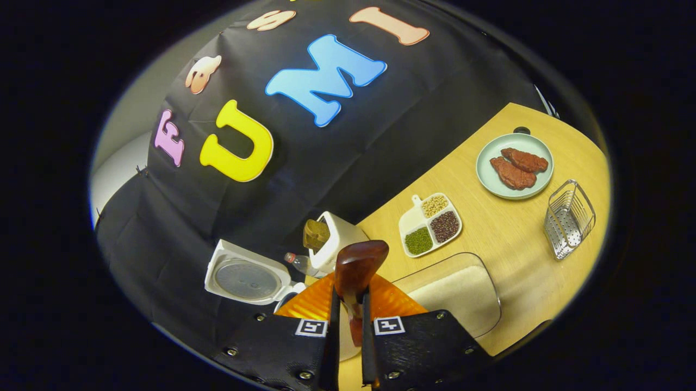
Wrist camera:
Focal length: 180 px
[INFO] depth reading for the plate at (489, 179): 312 mm
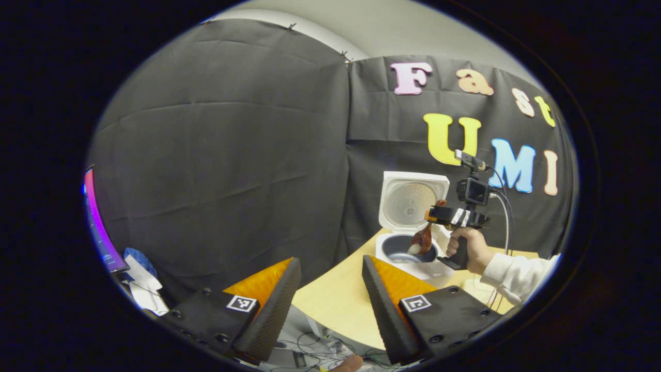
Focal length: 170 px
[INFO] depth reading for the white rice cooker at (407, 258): 584 mm
